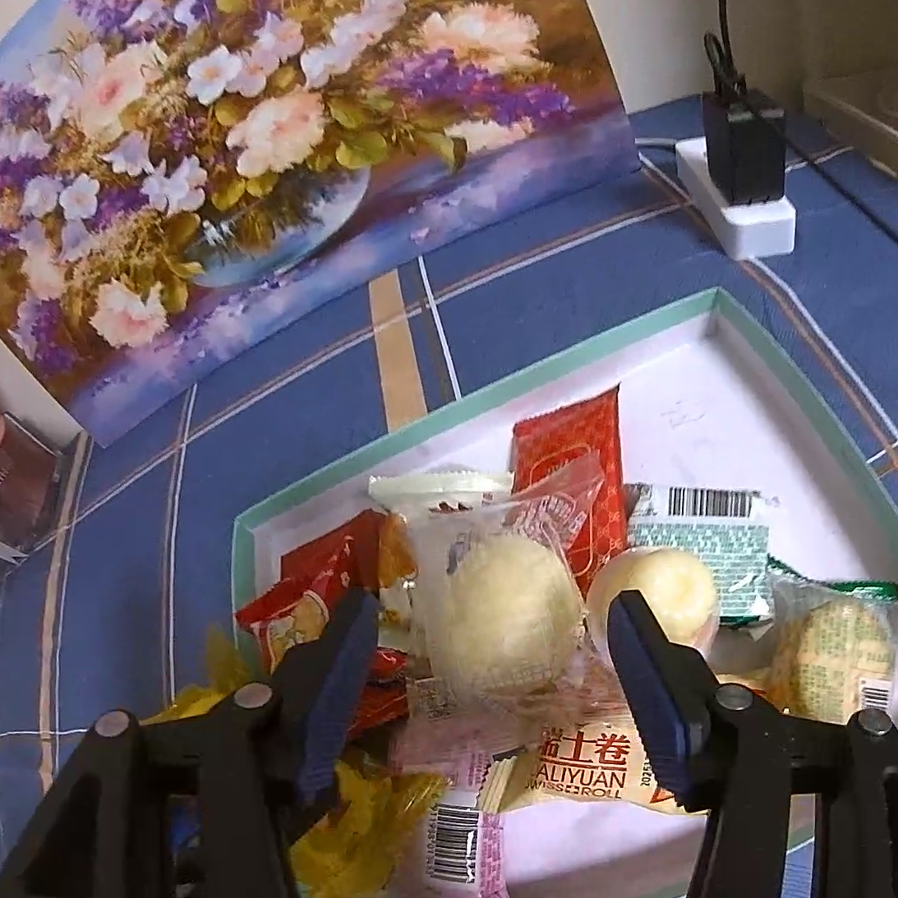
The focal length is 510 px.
**Question:** To stop the pale round bun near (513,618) from being pushed sideways into the floral painting, which side of the pale round bun should a stopper go on, left or right, as the camera sees it?
**Answer:** Left

**Question:** Considering only the pale round bun and the floral painting, is the pale round bun in the background or the foreground?
**Answer:** The foreground

**Question:** If I'm facing the camera, should I look to my left or right of the floral painting to find the pale round bun?
**Answer:** Left

**Question:** If each object's y is its pixel distance from the top edge of the image, which is nearer zero, the pale round bun or the floral painting?
**Answer:** The floral painting

